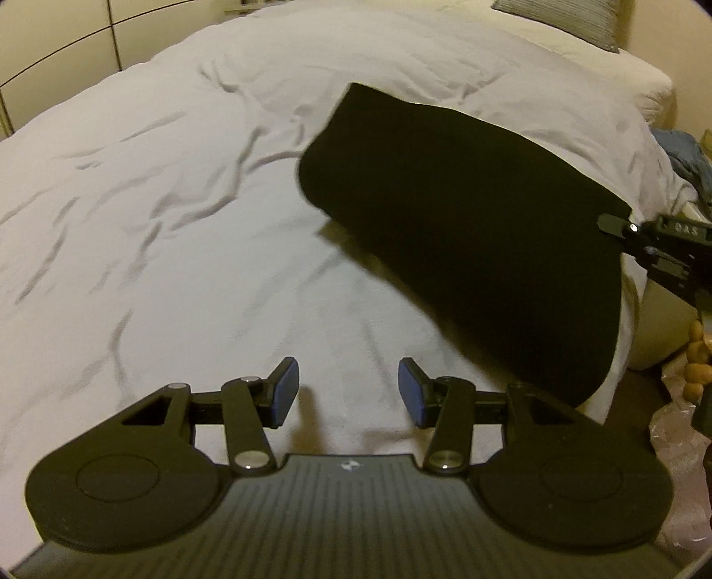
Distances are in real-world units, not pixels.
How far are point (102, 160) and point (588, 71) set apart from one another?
1064 millimetres

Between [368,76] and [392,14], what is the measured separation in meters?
0.482

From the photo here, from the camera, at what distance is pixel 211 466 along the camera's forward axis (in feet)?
0.180

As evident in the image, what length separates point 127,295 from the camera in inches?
9.37

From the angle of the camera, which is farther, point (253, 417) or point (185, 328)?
point (185, 328)

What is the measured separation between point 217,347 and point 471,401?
0.172 m

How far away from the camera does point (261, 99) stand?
451 millimetres

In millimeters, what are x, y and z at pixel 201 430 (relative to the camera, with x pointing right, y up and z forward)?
(-84, -82, 161)

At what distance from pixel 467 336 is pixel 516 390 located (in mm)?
120

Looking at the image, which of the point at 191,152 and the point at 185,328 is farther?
the point at 191,152

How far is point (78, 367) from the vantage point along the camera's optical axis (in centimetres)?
18.2

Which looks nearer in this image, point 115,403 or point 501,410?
point 501,410

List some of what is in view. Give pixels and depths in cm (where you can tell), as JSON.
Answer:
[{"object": "white bed cover", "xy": [155, 200], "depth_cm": 31.9}, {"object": "black garment", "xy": [467, 222]}, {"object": "grey pillow", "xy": [565, 17]}]

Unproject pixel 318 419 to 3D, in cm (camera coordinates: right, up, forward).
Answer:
(-1.8, -7.5, 17.3)

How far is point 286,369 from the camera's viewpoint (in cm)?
12.3

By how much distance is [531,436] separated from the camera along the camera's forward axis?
0.203ft

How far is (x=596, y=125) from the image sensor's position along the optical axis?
406 mm

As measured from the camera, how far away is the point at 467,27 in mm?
654
